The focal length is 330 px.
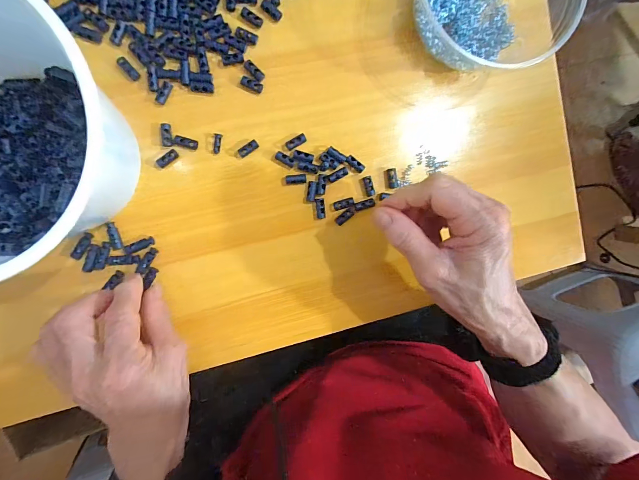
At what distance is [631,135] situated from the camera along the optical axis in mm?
879

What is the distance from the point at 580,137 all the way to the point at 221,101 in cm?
120.1

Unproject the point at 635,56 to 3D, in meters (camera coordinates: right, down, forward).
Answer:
(0.803, -0.465, 0.827)

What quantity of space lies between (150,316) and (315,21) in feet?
0.930

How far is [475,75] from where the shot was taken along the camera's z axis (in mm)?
308

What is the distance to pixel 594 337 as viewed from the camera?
71.2cm

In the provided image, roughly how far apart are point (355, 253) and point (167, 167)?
0.179 metres

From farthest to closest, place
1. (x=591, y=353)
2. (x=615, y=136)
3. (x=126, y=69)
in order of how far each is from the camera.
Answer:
(x=615, y=136)
(x=591, y=353)
(x=126, y=69)

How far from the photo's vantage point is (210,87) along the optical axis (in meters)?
0.274

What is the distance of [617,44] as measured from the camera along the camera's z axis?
0.876 meters

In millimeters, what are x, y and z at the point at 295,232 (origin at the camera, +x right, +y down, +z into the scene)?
(-22, -7, 299)

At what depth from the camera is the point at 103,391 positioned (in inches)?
7.97

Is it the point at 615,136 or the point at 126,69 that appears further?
the point at 615,136

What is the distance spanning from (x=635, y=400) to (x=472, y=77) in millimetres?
721

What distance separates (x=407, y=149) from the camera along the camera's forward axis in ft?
1.002

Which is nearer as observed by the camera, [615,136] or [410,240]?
[410,240]

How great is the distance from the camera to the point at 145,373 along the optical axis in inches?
8.64

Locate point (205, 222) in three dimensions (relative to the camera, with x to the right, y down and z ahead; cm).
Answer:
(-10.1, -1.6, 28.9)

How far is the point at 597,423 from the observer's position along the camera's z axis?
25.9 centimetres

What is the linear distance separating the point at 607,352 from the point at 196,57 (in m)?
0.896

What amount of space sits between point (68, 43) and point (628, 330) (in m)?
0.989

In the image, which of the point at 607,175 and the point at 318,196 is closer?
the point at 318,196

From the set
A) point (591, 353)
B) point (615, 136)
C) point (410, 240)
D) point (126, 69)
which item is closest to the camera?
point (410, 240)
